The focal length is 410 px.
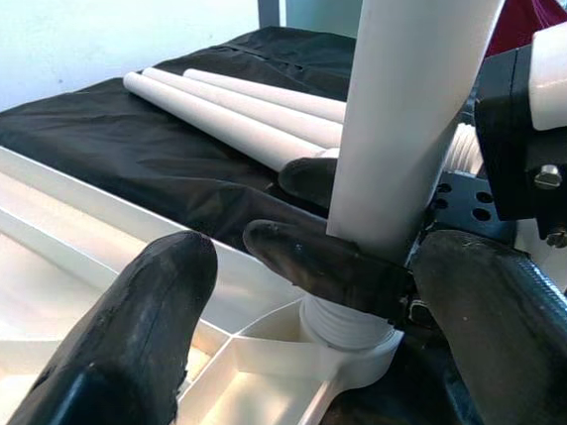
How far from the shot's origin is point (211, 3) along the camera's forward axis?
2.644ft

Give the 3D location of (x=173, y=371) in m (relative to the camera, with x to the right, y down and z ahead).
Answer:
(-0.020, 0.029, 0.073)

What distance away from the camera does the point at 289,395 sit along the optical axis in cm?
17.9

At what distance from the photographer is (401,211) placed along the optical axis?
0.453 ft

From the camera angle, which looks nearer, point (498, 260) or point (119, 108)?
point (498, 260)

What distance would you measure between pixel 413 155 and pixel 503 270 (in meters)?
0.06

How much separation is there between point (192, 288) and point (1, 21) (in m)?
0.63

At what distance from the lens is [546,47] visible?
107 mm

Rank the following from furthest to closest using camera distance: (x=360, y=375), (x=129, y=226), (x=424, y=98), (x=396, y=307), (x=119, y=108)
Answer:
(x=119, y=108), (x=129, y=226), (x=360, y=375), (x=396, y=307), (x=424, y=98)

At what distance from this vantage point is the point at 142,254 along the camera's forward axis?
80 mm

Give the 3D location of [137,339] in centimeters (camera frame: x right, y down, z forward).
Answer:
(-2.2, 1.9, 6.1)

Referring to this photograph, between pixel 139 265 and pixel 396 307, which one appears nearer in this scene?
pixel 139 265

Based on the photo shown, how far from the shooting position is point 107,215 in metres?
0.29

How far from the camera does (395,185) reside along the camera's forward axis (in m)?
0.13

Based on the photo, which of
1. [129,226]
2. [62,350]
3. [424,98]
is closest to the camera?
[62,350]

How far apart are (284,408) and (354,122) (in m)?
0.12

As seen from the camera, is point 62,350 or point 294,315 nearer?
point 62,350

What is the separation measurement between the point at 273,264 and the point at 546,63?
10.9 centimetres

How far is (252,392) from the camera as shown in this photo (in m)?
0.18

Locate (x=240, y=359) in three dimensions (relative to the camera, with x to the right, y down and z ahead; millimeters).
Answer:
(-20, 68, 187)

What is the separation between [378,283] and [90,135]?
38.4cm

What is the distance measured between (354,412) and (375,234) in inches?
3.62

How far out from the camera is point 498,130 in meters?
0.10
